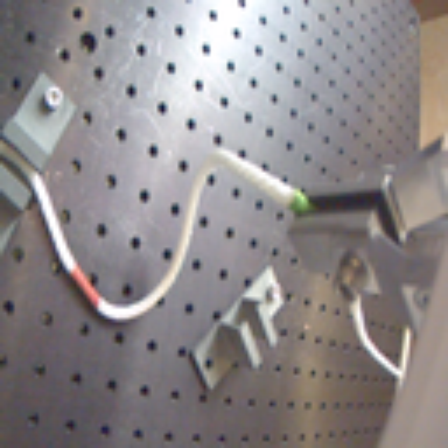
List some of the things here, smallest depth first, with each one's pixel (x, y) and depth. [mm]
gray metal bracket: [43, 113]; 190 mm
gray metal bracket: [232, 337]; 269 mm

